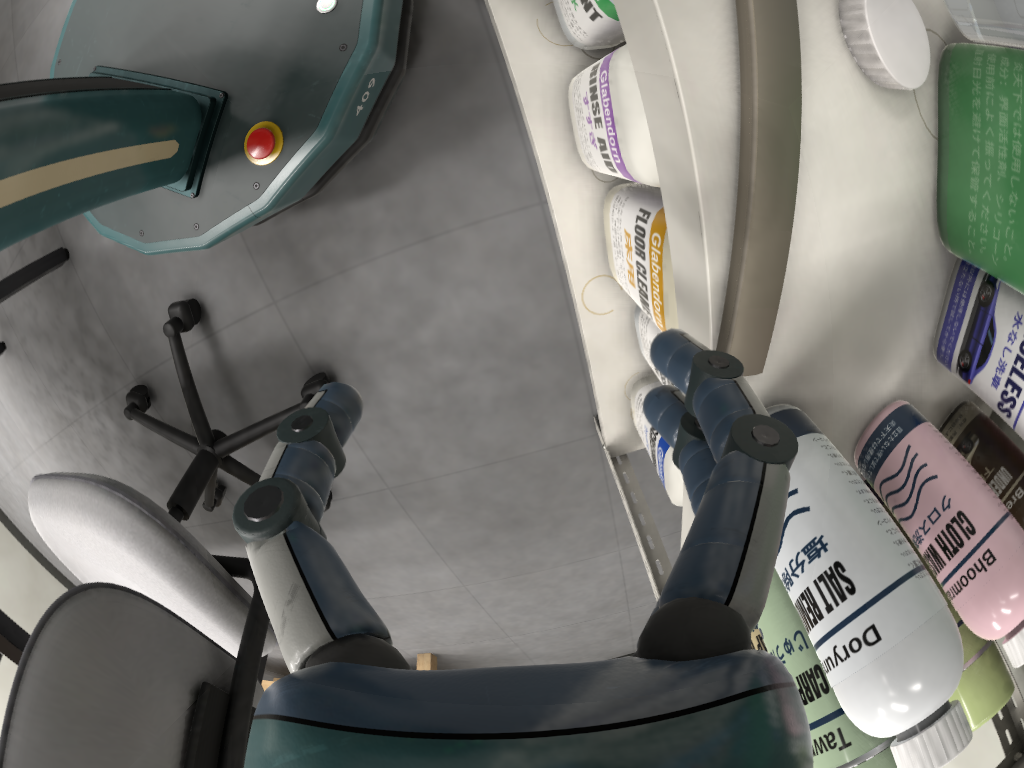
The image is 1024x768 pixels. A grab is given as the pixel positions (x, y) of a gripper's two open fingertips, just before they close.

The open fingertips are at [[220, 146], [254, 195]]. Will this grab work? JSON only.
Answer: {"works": false, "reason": "misses"}

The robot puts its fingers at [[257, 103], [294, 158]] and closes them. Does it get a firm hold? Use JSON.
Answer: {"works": false, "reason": "slips"}

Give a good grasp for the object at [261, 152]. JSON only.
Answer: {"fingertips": [[261, 170], [263, 116]]}

